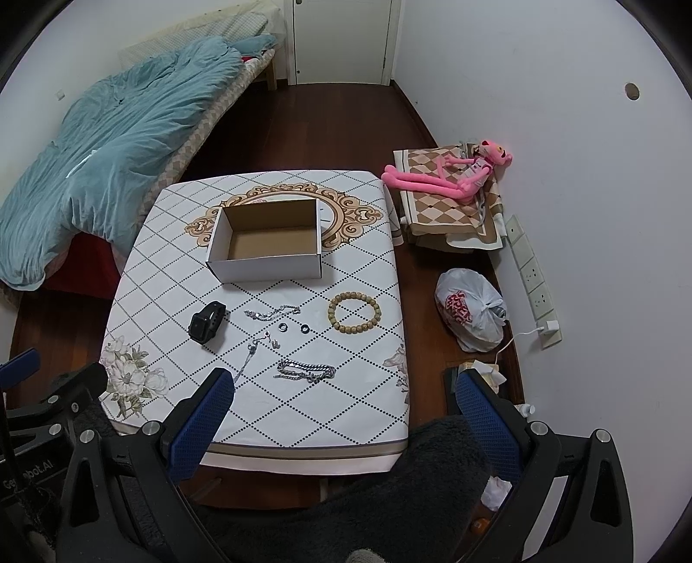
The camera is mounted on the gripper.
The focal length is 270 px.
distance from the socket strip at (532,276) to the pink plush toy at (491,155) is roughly 432 mm
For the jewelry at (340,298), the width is 84 mm.
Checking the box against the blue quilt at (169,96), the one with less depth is the box.
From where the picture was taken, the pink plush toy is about 726 mm away.
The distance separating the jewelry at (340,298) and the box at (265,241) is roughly 183 mm.
